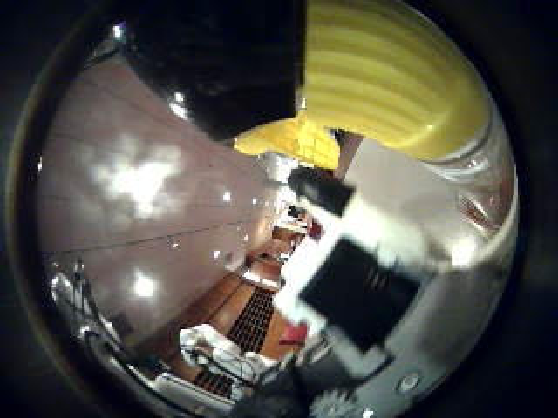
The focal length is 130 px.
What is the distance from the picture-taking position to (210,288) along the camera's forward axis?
342.4 centimetres

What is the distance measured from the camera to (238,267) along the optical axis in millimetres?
5045

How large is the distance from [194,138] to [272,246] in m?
5.70

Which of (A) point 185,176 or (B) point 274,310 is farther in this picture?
(B) point 274,310

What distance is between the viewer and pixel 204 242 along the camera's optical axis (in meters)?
2.98

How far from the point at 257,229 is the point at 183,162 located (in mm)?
4405

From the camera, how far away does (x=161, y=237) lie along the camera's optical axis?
5.913 feet

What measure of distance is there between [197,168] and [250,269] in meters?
4.68

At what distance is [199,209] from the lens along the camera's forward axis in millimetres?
2639

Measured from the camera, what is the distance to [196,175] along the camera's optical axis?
2.35 m

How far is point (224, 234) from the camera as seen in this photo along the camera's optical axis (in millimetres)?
3716

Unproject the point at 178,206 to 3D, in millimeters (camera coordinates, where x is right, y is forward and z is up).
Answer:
(-1833, 2098, -12)

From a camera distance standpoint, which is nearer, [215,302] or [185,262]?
[185,262]

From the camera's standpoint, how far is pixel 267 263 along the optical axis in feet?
17.96

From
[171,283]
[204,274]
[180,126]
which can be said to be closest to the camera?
[180,126]

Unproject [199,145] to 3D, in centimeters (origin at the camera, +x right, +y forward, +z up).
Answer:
(-152.9, 221.9, 117.6)

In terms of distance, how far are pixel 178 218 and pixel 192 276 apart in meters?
1.60

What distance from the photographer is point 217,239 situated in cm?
344.3

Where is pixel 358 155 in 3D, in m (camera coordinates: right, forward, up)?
(0.310, 0.450, 0.194)

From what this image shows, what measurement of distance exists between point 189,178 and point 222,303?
3.44m

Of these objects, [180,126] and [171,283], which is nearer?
[180,126]

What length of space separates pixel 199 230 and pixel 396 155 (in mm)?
3338

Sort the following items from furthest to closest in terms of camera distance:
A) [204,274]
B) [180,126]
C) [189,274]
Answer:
1. [204,274]
2. [189,274]
3. [180,126]
